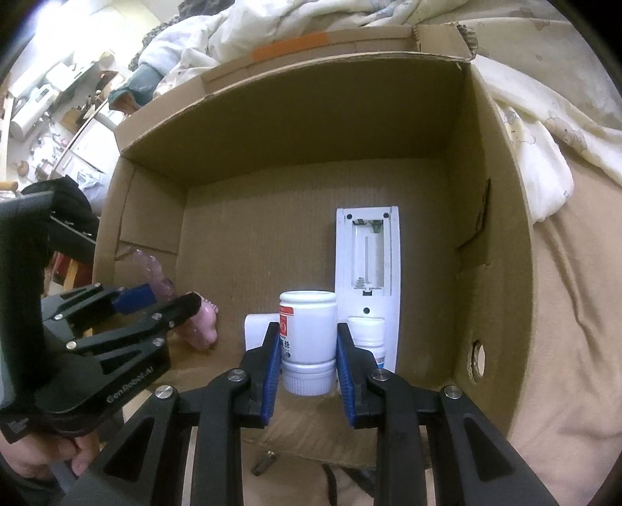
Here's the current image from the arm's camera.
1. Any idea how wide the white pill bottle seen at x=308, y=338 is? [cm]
2.4 cm
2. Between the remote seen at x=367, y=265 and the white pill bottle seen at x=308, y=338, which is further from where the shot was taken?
the remote
